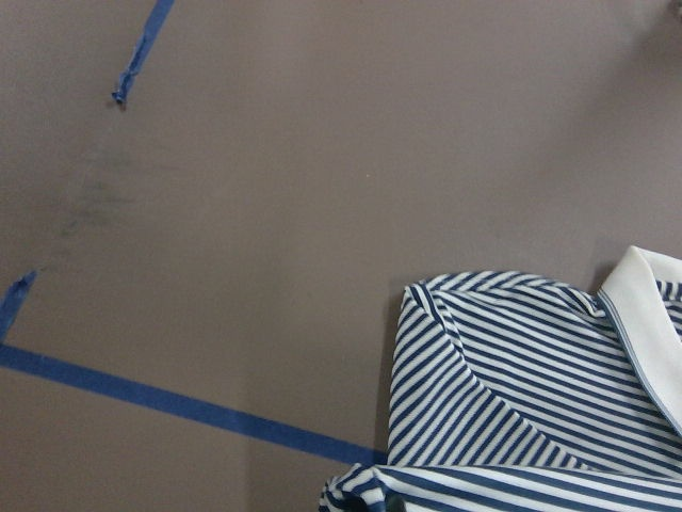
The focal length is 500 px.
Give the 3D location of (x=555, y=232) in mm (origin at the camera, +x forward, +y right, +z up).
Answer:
(315, 136, 17)

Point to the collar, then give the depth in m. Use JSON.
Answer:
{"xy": [649, 331], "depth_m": 0.284}

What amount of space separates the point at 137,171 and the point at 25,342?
107 mm

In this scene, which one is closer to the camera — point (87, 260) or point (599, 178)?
point (87, 260)

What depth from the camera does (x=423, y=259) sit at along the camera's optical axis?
293 millimetres

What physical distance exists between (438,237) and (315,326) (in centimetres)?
9.3

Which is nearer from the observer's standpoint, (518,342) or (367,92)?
(518,342)

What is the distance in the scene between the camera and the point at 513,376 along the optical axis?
0.271 meters

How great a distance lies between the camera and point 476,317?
280mm

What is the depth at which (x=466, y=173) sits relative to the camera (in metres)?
0.318

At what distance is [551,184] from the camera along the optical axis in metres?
0.326

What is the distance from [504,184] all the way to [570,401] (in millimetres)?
137

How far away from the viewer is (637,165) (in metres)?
0.344

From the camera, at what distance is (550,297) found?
0.286 m

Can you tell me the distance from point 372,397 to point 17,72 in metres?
0.277

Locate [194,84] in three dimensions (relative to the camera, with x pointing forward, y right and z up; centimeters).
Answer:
(30.6, -9.1, 10.8)

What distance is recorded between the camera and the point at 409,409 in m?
0.256

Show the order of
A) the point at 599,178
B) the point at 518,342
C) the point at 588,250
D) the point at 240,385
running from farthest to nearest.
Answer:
the point at 599,178 → the point at 588,250 → the point at 518,342 → the point at 240,385
